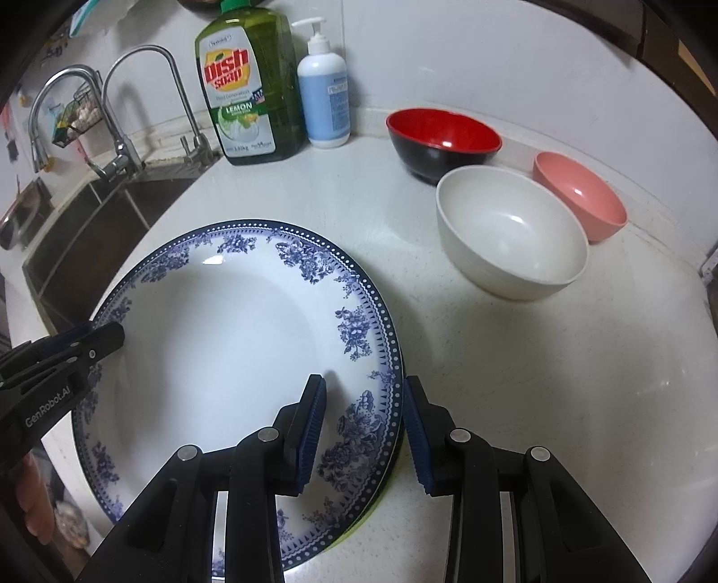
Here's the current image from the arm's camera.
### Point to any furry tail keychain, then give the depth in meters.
I can't spot any furry tail keychain.

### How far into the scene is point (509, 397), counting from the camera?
approx. 0.154 m

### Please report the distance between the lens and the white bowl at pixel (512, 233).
approx. 0.220 m

